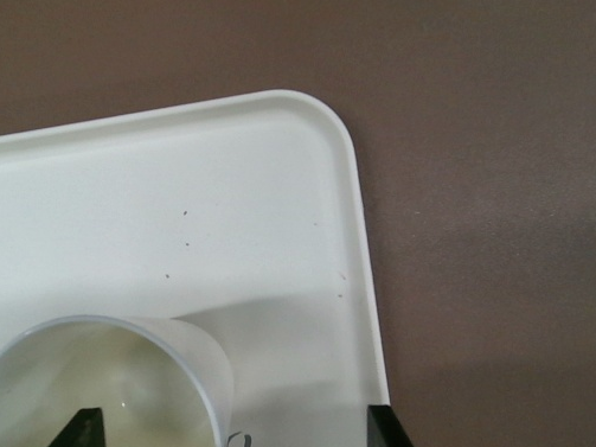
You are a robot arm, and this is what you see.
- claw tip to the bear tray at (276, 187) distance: 9.5 cm
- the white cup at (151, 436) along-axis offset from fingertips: 3.4 cm
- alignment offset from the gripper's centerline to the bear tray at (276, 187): right 1.6 cm; up 8.1 cm
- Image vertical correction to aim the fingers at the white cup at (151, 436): down
